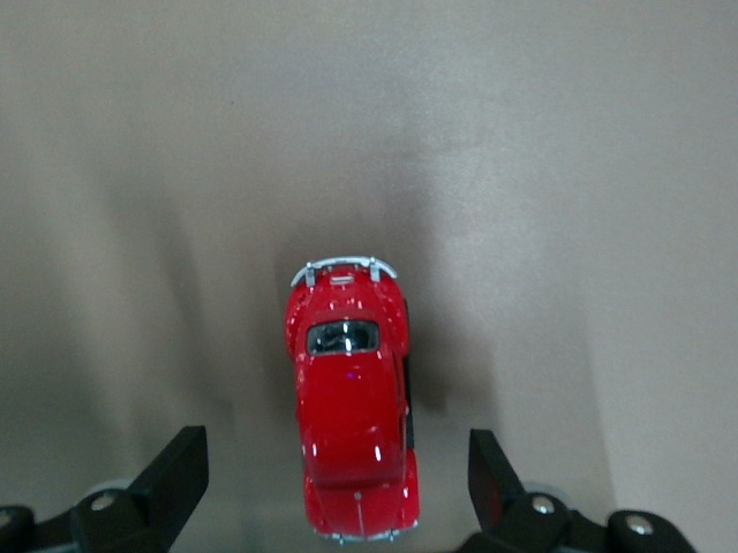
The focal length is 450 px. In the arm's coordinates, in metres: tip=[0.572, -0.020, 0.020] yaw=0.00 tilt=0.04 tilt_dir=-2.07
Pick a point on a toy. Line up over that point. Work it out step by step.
Toy: at (348, 404)
Going straight down, the gripper lands at: (342, 440)
Error right in the image ≈ 0.005 m
Error up in the image ≈ 0.027 m
Image right, in the arm's axes = (cos(yaw), sin(yaw)) = (cos(0.00), sin(0.00)) = (1.000, 0.000)
Image up, in the arm's axes = (-sin(yaw), cos(yaw)) = (0.000, 1.000)
Move = error right × image right + error up × image up = 0.005 × (1.000, 0.000) + 0.027 × (0.000, 1.000) = (0.005, 0.027) m
Target = tip + move = (0.572, -0.020) + (0.005, 0.027) = (0.577, 0.007) m
Distance to move = √(0.005² + 0.027²) = 0.027 m
Lined up before moving (within 0.02 m)? 0.027 ≥ 0.02, so no
